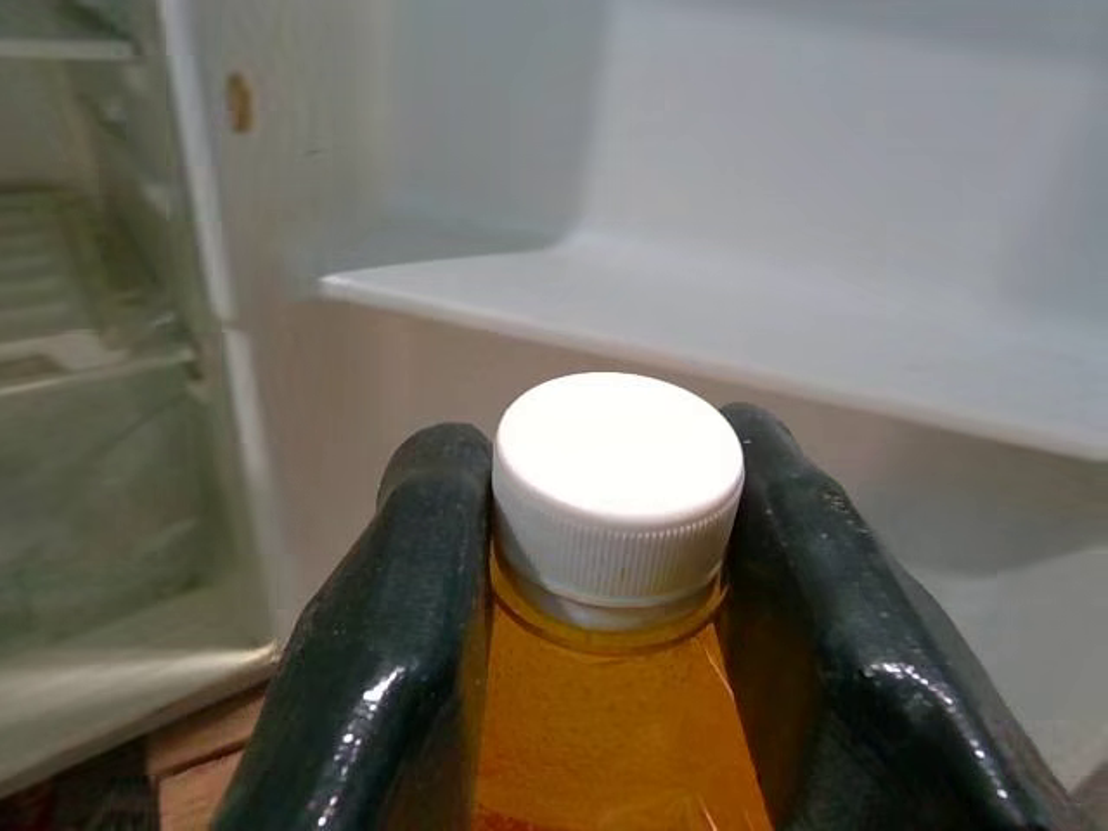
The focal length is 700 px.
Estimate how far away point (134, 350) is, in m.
0.428
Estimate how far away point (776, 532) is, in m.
0.069
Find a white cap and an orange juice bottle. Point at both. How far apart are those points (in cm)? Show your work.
White cap: at (617, 468), depth ~ 7.3 cm
Orange juice bottle: at (613, 727), depth ~ 8.2 cm
Offset in the image plane ~ 3.1 cm
Depth offset = 8.2 - 7.3 = 0.9 cm
Straight-line distance = sqrt(offset in the image plane**2 + depth offset**2) = sqrt(3.1**2 + 0.9**2) = 3.2 cm
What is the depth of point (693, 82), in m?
0.235
